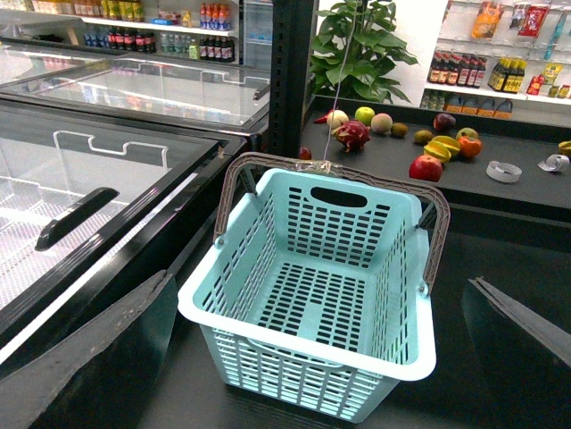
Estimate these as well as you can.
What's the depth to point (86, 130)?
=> 37.0 inches
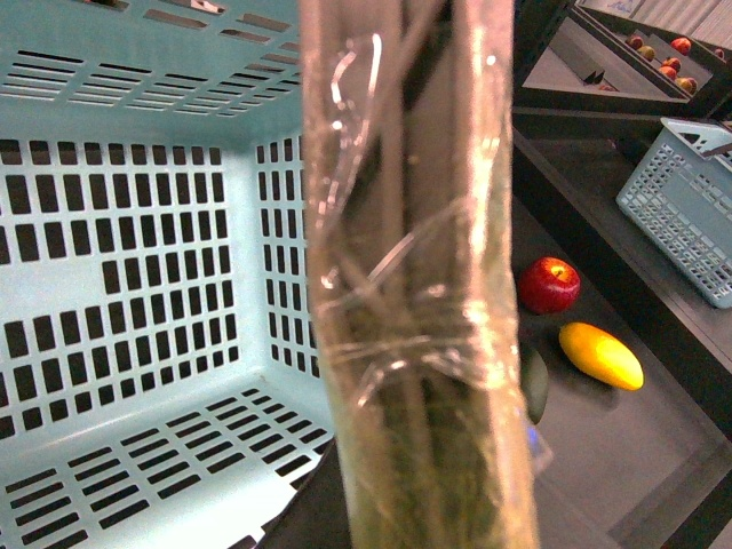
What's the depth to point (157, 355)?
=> 12.5 inches
